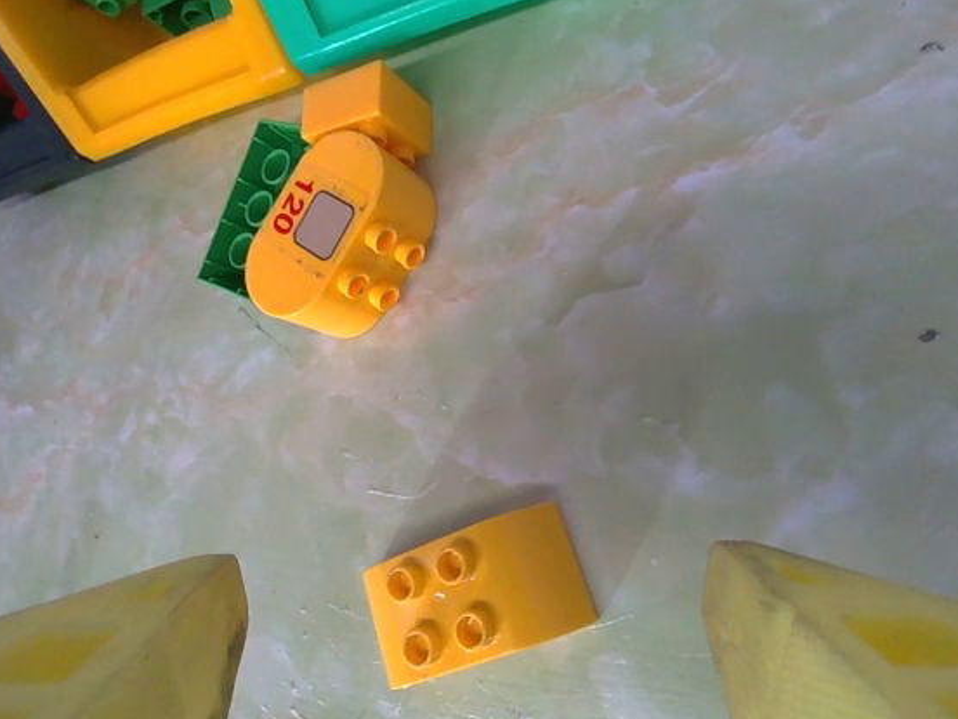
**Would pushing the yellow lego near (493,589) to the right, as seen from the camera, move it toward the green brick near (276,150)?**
no

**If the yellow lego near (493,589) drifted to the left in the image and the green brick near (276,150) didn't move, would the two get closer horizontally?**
yes

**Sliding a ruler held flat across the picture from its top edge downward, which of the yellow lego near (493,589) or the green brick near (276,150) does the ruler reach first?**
the green brick

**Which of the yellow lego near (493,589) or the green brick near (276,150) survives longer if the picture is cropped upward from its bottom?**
the green brick

